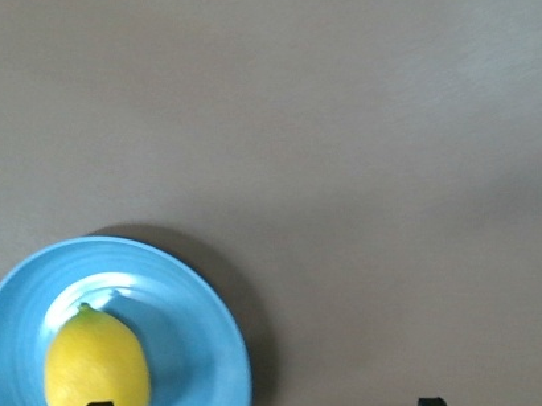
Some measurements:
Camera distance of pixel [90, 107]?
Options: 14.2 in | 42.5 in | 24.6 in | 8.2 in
14.2 in
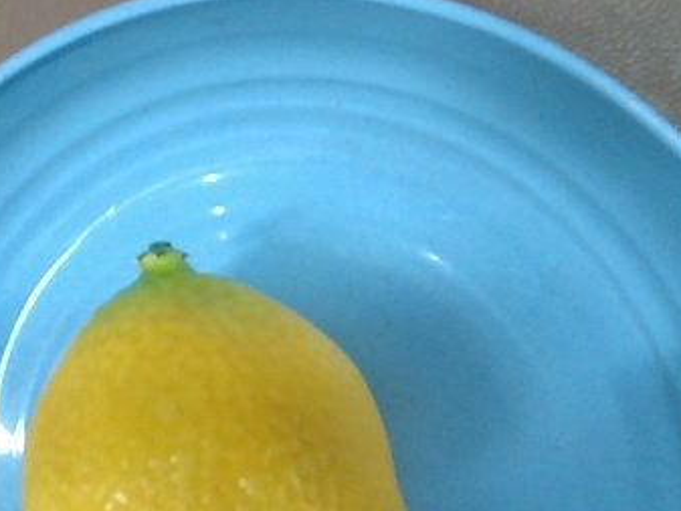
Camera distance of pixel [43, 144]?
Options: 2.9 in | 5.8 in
5.8 in
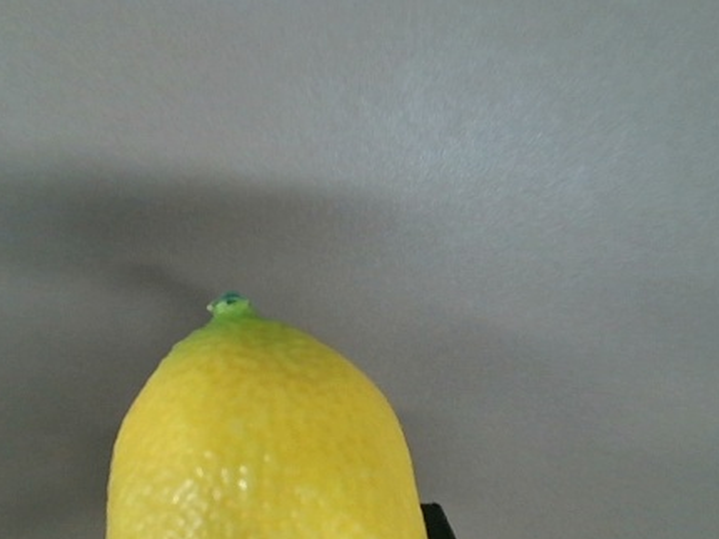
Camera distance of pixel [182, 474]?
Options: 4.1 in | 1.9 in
4.1 in
